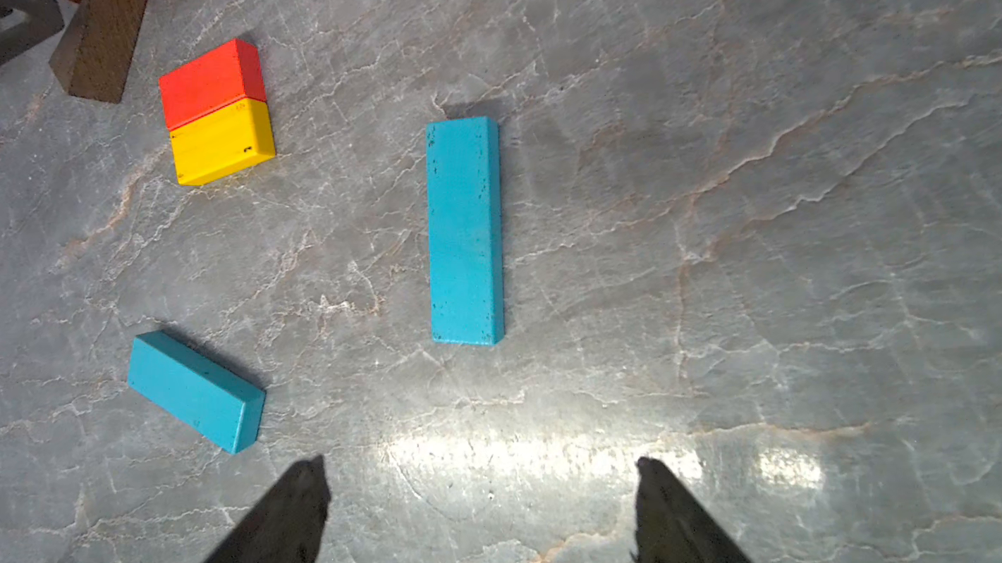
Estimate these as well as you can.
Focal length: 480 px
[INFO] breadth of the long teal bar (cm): 3.2
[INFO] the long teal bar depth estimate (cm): 20.3
